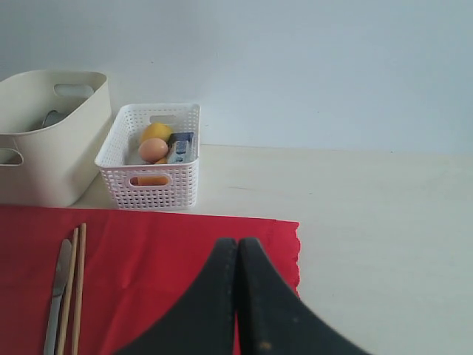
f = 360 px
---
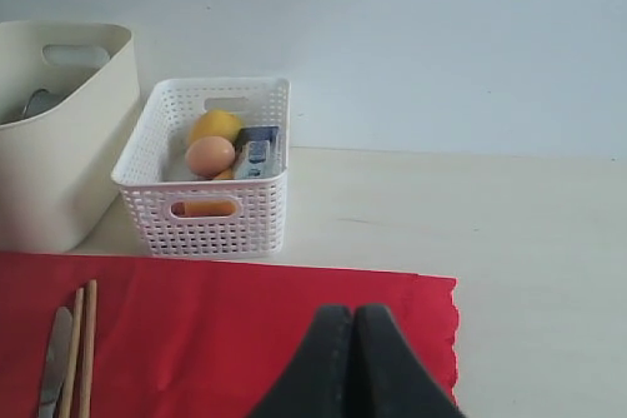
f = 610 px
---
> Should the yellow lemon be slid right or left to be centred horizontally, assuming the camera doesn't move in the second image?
right
